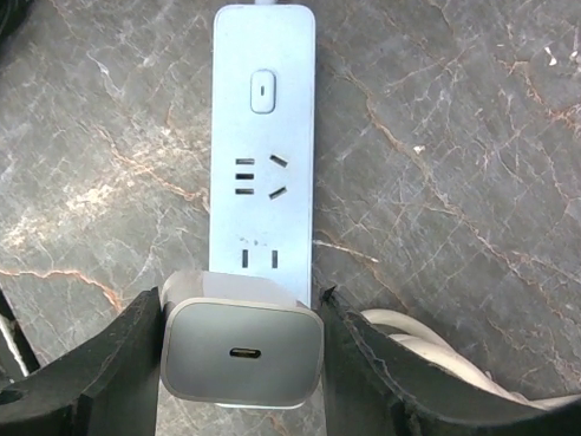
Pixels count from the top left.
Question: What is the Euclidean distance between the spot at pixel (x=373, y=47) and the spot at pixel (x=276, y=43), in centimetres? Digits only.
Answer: 5.4

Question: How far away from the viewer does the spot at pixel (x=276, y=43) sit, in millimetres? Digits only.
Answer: 220

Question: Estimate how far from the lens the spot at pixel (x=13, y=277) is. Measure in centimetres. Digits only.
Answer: 24.0

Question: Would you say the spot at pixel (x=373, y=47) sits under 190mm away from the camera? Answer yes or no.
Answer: No

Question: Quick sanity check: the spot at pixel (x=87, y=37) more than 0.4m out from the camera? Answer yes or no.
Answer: No

